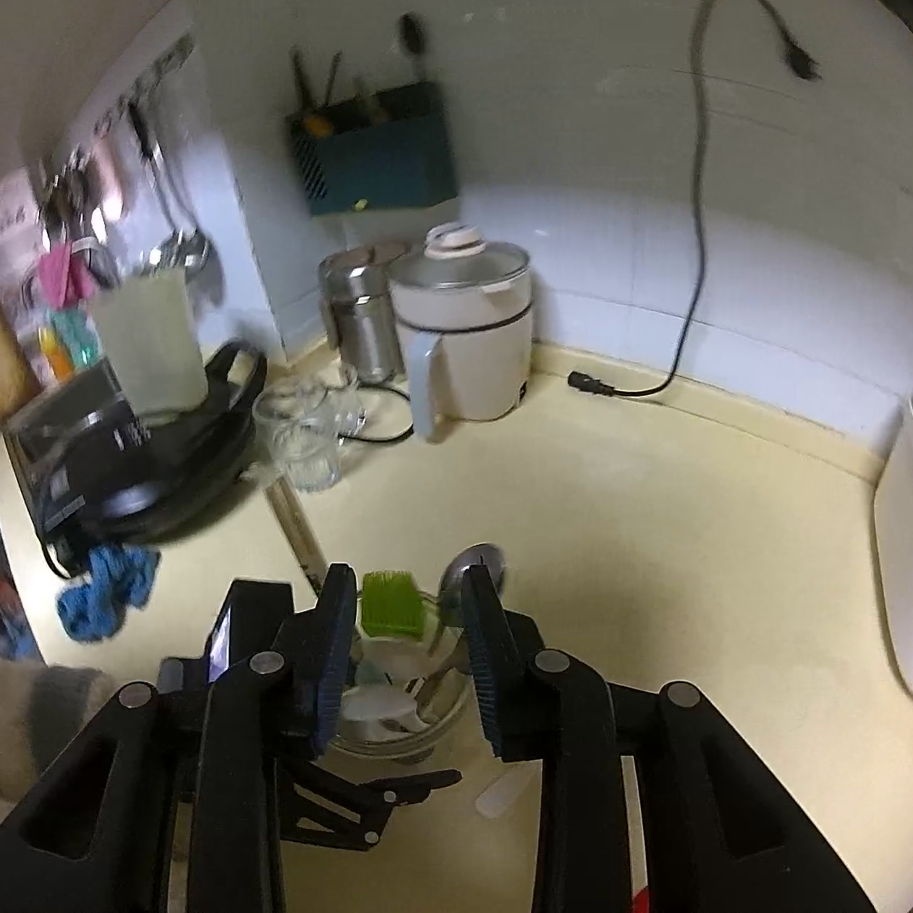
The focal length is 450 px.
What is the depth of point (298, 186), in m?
0.537
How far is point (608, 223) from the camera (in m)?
0.425
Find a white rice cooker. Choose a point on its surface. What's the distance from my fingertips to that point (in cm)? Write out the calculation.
Where the fingertips would meet: at (409, 590), depth ≈ 12.9 cm
White rice cooker: at (461, 294), depth ≈ 42.3 cm
Forward = object depth - fingertip depth = 42.3 - 12.9 = 29.4 cm
Right of the fingertips ≈ 5.5 cm
Down from the fingertips ≈ -21.1 cm
Total distance = √(forward² + right² + down²) = √(29.4² + 5.5² + (-21.1)²) = 36.6 cm
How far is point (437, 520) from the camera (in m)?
0.440
